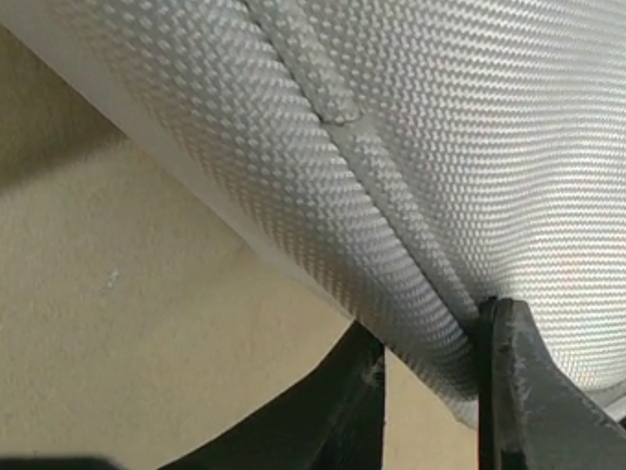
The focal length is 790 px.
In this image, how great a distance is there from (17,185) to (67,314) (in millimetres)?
34

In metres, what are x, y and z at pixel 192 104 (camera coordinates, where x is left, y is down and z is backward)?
(0.013, -0.015, -0.093)

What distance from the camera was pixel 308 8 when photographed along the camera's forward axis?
0.292ft

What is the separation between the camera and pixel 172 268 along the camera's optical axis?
198mm

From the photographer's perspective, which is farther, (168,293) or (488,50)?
(168,293)

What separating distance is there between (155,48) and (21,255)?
0.097 metres

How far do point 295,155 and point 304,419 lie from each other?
1.24 inches

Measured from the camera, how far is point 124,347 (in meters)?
0.200

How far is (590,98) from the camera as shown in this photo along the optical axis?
12.5 centimetres

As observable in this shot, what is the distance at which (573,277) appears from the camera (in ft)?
0.488

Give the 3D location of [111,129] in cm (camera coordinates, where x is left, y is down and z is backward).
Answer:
(4.0, -2.2, -17.2)

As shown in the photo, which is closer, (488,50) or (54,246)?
(488,50)

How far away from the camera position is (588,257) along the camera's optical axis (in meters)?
0.148

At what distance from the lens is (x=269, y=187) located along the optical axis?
103 millimetres

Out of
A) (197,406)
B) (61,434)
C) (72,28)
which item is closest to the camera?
(72,28)

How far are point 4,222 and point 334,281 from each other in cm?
7.9

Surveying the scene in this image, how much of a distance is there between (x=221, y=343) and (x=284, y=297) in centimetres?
2.1

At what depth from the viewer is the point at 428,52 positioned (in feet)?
0.329

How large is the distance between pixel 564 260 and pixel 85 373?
11.3 cm

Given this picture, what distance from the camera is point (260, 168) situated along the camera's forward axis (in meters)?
0.101

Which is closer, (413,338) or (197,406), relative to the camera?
(413,338)

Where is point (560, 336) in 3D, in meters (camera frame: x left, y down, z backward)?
(-0.050, 0.021, -0.157)

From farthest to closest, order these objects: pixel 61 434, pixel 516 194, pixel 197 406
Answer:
pixel 197 406, pixel 61 434, pixel 516 194
